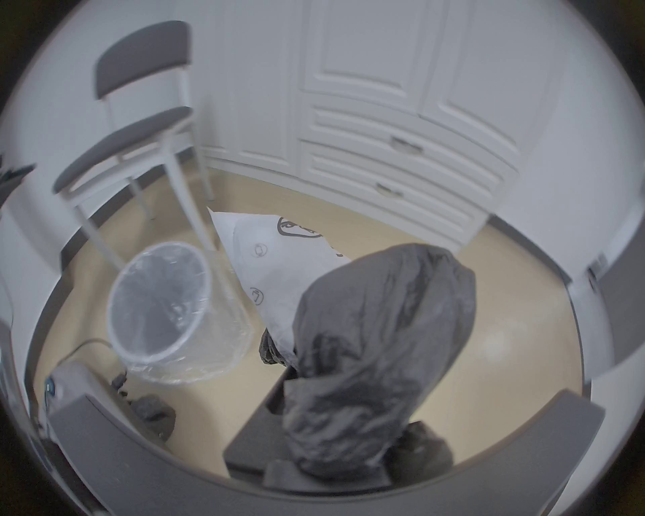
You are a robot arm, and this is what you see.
1. How far back from the lens is the spot at (405, 191) (cm)? Return JSON.
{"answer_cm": 59.3}
2. Which of the spot at (360, 106) or the spot at (407, 198) is the shorter distance from the camera? Return JSON.
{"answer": "spot at (360, 106)"}
3. Distance of the spot at (437, 196) from the lens (cm)? Return JSON.
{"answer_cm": 54.5}
4. If I'm looking through this camera, how far away is the spot at (203, 297) (cm)? Return JSON.
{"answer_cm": 22.7}
5. what is distance of the spot at (427, 119) to the camera
I need it in cm. Return JSON.
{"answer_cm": 38.5}
6. Distance of the spot at (351, 189) from the lens (cm)? Return JSON.
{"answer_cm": 69.6}
